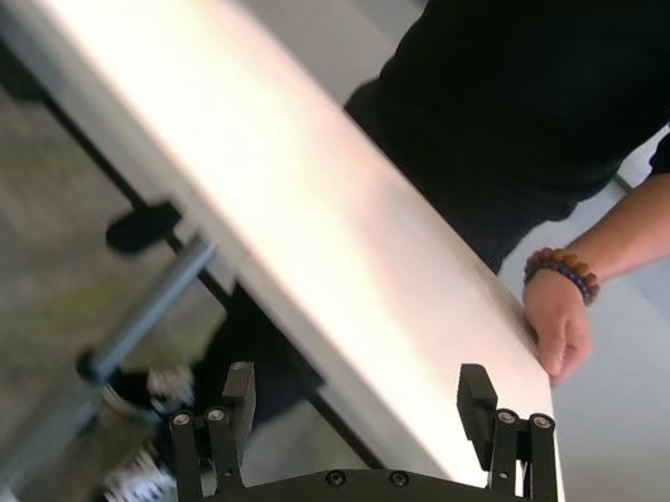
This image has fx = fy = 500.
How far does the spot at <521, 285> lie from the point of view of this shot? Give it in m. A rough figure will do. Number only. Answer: 1.24
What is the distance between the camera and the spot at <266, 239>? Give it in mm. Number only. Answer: 255
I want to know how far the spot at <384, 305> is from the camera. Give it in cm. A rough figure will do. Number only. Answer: 30
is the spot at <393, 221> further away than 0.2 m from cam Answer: yep
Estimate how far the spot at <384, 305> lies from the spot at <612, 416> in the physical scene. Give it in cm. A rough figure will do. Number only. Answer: 119
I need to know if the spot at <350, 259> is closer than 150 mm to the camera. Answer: nope
